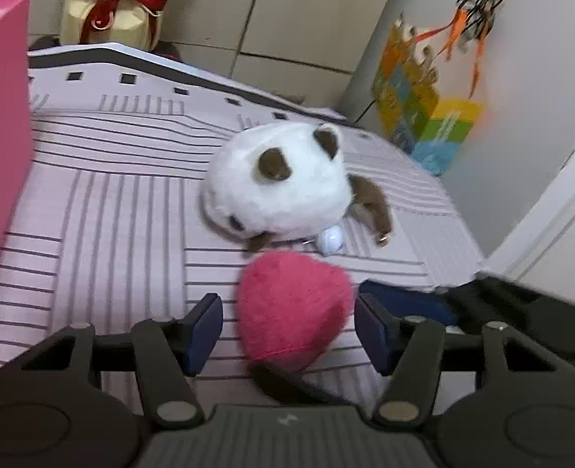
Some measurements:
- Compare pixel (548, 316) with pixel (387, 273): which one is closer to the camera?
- Pixel (548, 316) is closer to the camera.
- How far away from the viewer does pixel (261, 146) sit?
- Roughly 7.4 inches.
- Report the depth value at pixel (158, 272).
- It's about 7.7 inches away.
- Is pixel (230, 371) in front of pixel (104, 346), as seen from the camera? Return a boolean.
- false
